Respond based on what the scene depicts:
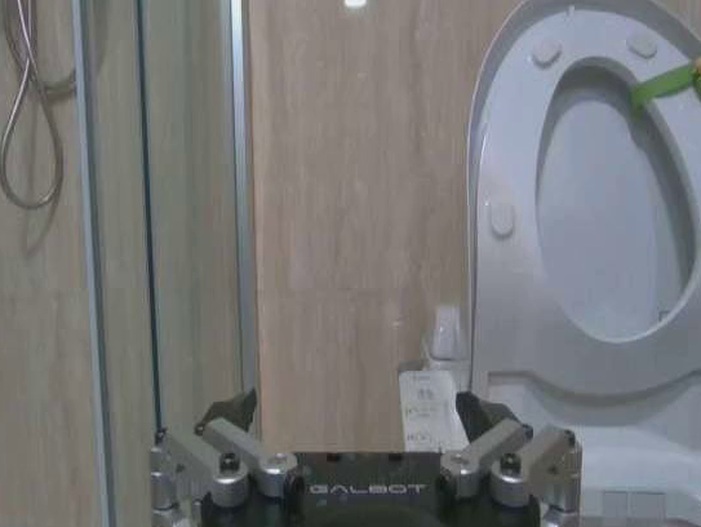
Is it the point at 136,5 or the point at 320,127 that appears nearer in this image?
the point at 136,5

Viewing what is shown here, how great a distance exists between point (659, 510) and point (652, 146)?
0.378m

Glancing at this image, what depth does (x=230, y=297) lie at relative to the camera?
35.78 inches

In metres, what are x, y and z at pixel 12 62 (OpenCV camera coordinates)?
(-0.758, -0.337, 0.912)

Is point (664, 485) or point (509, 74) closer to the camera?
point (664, 485)

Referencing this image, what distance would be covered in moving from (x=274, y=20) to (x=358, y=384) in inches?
25.36

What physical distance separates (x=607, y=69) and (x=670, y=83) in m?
0.080

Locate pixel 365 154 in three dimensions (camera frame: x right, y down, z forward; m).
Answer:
(0.032, -0.182, 0.933)

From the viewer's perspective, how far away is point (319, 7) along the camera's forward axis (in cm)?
92.3

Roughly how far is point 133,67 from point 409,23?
609 millimetres

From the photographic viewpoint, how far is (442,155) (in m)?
0.918

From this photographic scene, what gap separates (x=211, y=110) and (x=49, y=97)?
1.393 feet

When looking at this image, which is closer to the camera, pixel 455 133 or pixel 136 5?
pixel 136 5

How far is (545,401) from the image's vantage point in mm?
584

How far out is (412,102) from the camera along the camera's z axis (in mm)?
923

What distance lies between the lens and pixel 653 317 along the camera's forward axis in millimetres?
590

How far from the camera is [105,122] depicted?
0.454 meters

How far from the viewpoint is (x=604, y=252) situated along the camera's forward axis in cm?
61.5

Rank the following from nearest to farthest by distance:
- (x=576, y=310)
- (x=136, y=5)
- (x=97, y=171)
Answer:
(x=97, y=171) < (x=136, y=5) < (x=576, y=310)

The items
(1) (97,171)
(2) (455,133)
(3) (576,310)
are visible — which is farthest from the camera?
(2) (455,133)

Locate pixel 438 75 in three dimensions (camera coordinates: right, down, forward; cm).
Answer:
(19.0, -30.8, 91.7)

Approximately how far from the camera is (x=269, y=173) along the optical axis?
0.949 m

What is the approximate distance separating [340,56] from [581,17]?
477 mm
